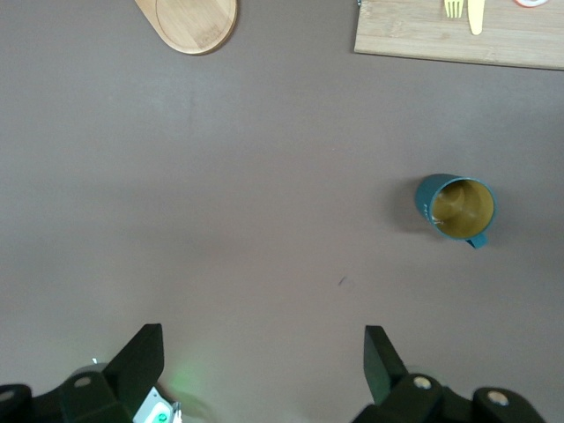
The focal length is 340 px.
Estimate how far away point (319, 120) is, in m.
0.53
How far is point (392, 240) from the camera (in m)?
0.55
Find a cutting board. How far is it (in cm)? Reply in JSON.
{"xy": [195, 26], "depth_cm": 52.1}
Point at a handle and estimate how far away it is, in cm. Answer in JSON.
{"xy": [478, 241], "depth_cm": 45.6}
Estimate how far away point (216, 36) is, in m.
0.52
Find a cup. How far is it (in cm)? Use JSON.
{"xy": [456, 204], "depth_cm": 52.5}
